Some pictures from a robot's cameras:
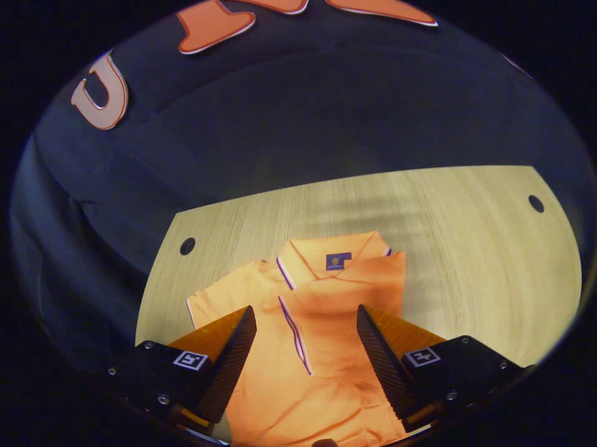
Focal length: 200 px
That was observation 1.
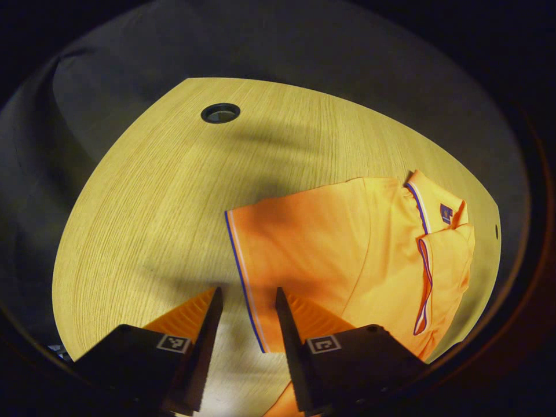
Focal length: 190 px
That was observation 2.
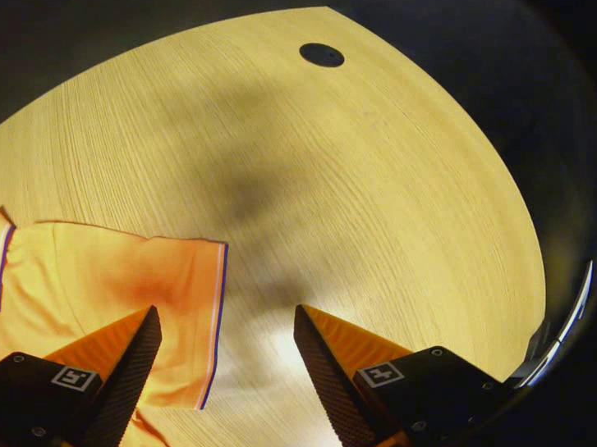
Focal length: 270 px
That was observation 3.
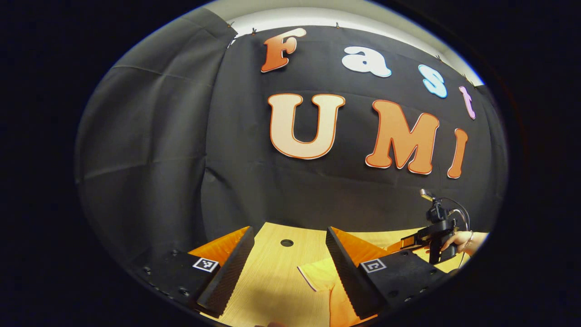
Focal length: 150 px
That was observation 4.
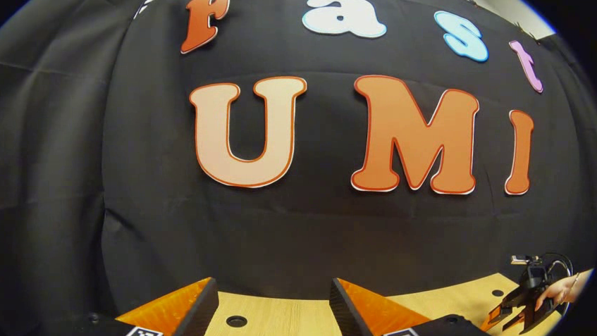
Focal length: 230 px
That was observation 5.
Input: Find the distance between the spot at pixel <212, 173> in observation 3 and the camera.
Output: 7.4 inches
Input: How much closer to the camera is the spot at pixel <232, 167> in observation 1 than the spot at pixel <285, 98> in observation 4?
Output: 8.6 inches
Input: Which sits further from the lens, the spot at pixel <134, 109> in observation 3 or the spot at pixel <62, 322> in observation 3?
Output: The spot at pixel <134, 109> in observation 3
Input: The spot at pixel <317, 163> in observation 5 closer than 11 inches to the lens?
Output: No
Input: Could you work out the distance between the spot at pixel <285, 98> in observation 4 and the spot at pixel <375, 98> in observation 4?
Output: 16.2 inches
